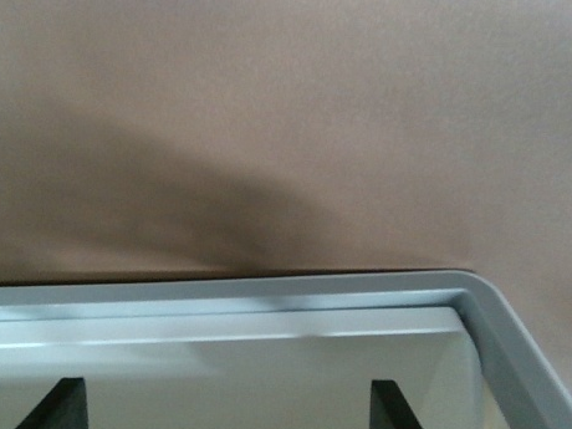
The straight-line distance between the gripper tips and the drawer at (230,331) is 2.9 centimetres.
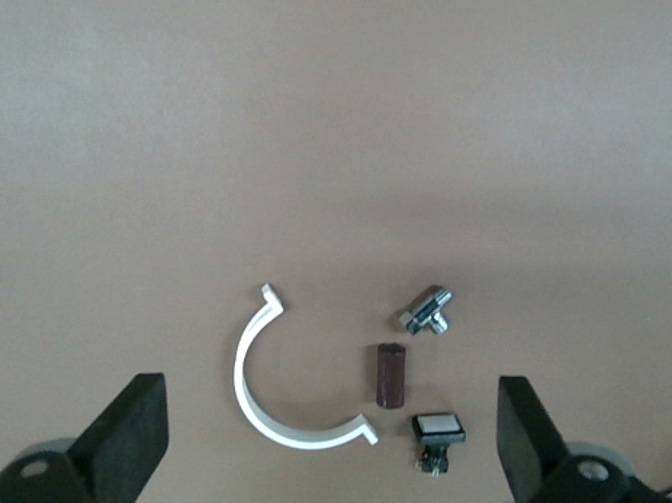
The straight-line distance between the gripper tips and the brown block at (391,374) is 42.7 centimetres.
